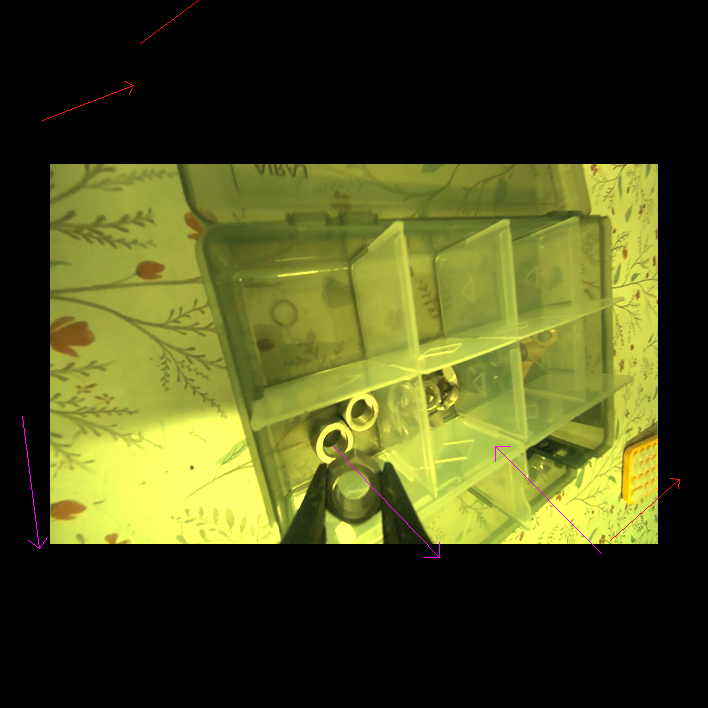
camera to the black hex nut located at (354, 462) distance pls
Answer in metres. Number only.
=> 0.093
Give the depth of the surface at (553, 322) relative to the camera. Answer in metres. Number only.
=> 0.144
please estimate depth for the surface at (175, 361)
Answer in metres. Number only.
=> 0.111
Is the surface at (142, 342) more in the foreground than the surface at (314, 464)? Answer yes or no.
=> yes
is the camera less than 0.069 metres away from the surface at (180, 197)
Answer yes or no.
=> no
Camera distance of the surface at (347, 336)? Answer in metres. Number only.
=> 0.145
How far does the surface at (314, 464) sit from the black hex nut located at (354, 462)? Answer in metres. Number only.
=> 0.060
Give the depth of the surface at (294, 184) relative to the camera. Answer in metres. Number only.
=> 0.127
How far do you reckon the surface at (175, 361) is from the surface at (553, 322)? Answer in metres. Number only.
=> 0.231
